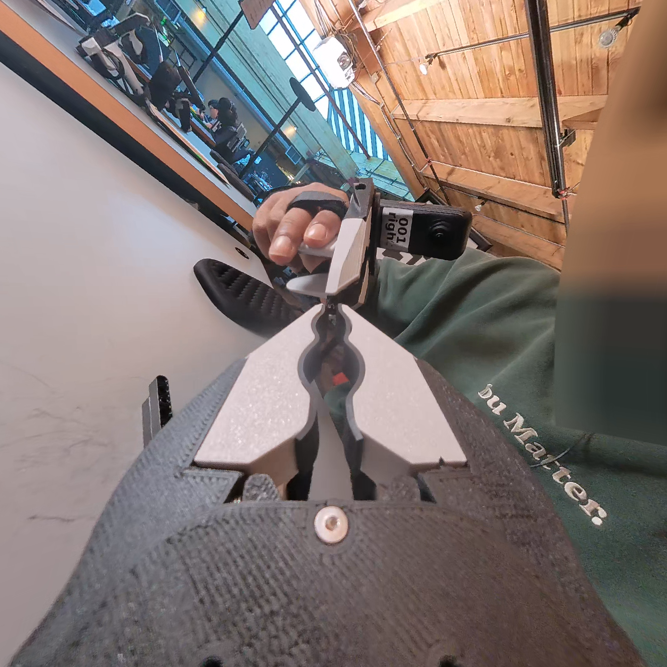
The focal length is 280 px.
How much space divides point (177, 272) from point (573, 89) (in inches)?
159.11

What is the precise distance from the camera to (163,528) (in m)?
0.053

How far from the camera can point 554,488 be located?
20.6 cm

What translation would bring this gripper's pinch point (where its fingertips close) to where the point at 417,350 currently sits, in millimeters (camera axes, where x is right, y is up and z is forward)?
(111, -37, 216)

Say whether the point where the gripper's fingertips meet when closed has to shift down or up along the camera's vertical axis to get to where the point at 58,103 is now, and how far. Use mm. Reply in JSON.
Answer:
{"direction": "up", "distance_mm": 355}

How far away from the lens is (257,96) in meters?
4.833

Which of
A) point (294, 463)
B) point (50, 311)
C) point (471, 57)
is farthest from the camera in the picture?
point (471, 57)

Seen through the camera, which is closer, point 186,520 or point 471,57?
point 186,520

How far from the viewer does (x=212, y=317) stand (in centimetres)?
30.6

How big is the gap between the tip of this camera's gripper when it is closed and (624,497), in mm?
236

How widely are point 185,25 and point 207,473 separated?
659.8 cm

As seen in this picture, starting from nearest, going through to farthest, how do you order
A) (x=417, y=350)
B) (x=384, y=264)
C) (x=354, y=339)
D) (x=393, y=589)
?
1. (x=393, y=589)
2. (x=354, y=339)
3. (x=417, y=350)
4. (x=384, y=264)

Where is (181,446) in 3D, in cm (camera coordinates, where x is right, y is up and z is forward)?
(-3.7, -2.7, 6.7)

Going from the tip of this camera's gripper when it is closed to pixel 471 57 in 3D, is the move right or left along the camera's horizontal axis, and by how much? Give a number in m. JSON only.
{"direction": "right", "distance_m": 1.582}

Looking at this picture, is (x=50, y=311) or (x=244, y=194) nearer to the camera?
(x=50, y=311)

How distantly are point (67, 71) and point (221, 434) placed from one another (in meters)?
0.665

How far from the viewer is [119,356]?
18.0cm

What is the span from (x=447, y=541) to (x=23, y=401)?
0.577 feet

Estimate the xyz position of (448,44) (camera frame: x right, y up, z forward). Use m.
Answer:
(1.353, 3.394, 3.289)

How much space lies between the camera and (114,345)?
18.4 cm

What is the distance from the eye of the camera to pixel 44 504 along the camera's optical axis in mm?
106

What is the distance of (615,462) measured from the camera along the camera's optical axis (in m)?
0.197

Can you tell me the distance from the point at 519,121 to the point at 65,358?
4.359 m

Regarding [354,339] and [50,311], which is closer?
[354,339]

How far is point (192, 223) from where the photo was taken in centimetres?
50.1

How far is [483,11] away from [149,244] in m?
4.226

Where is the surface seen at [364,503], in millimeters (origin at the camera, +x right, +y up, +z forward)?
(6, -33, 53)
